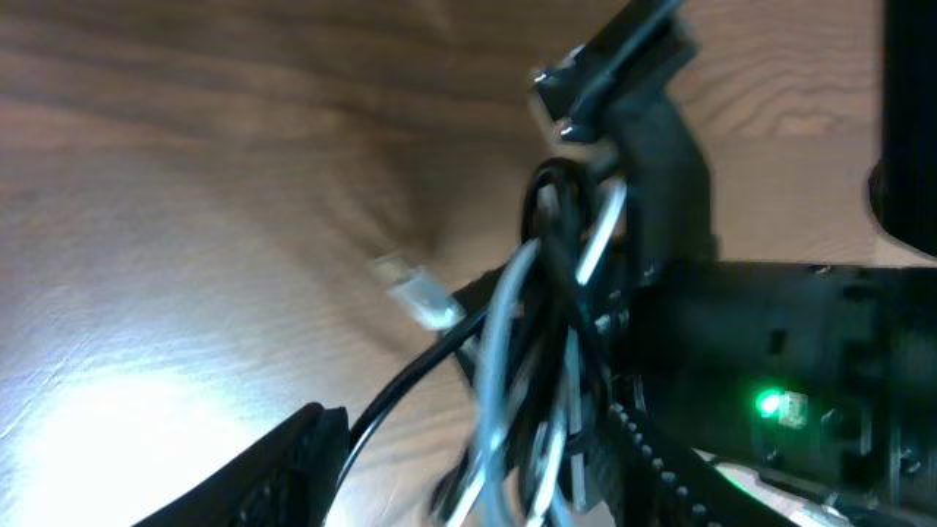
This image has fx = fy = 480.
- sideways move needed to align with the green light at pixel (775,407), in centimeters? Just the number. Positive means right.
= +6.8
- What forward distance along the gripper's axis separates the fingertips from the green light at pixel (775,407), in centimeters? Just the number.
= 0.9
